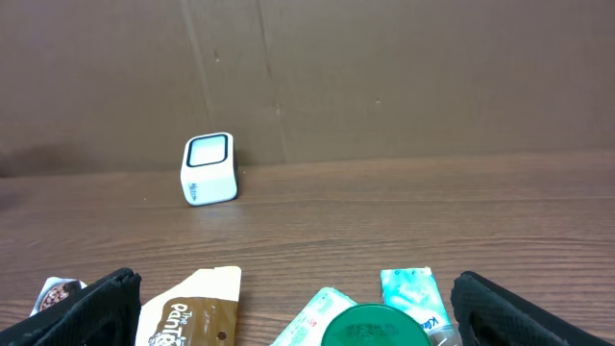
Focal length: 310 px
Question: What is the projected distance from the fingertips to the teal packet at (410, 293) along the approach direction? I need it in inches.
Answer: 5.4 inches

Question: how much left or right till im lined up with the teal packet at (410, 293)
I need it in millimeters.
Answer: right: 95 millimeters

